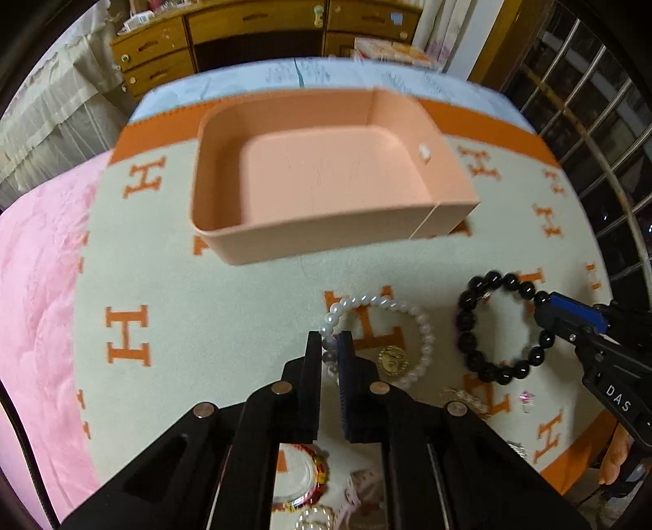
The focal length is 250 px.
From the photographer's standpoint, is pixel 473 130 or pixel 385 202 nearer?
pixel 385 202

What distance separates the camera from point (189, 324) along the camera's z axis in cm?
14.8

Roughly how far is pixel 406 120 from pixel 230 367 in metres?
0.234

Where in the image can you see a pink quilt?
(36, 285)

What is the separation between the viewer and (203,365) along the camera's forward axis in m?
0.140

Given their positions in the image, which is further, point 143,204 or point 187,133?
point 187,133

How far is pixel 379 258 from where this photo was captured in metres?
0.171

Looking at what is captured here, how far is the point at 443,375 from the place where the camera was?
149 mm

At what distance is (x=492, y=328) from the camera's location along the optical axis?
0.527 ft

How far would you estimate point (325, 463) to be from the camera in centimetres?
12.6

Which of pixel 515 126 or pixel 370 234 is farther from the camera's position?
pixel 515 126

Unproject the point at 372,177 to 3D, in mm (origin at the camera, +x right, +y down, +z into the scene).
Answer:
(39, -81, 191)

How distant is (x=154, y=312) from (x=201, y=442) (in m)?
0.129

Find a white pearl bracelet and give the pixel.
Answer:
(426,334)

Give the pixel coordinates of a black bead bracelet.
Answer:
[465, 325]

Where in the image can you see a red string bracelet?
(313, 477)

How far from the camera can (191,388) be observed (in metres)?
0.135

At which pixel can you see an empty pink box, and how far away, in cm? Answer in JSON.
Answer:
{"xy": [326, 241], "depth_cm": 15.2}

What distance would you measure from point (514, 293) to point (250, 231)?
0.211m

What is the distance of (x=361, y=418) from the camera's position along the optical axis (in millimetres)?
69

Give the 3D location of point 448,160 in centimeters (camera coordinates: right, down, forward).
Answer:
(8.8, -8.2, 14.8)

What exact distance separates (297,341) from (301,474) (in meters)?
0.090

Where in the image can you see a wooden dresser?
(265,33)
